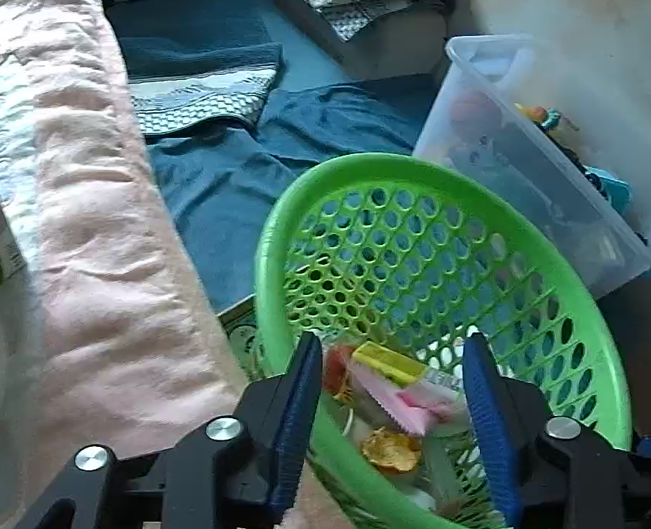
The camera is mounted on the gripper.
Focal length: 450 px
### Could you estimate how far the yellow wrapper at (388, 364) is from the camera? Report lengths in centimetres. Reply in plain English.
From the lens, the yellow wrapper at (388, 364) is about 37.6 cm away.

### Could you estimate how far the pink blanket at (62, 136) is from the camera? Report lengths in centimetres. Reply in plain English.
From the lens, the pink blanket at (62, 136) is about 24.7 cm away.

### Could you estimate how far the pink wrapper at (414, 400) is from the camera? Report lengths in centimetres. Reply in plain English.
From the lens, the pink wrapper at (414, 400) is about 35.5 cm away.

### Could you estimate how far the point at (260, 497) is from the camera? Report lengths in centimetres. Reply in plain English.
From the lens, the point at (260, 497) is about 6.9 cm away.

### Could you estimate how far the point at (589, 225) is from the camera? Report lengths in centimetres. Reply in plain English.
From the lens, the point at (589, 225) is about 51.2 cm away.

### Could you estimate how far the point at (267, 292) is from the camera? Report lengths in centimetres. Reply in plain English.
From the lens, the point at (267, 292) is about 19.6 cm away.

